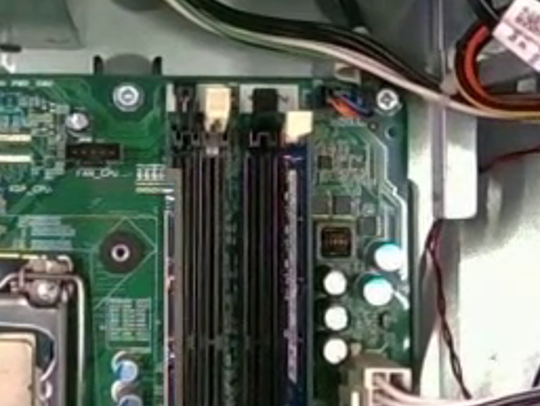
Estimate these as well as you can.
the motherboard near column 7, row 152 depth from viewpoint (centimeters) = 22
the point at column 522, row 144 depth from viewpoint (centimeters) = 26
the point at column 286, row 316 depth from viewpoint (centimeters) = 22
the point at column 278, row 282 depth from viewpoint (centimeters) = 23
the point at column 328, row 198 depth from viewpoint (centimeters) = 24
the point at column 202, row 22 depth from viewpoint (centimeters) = 23
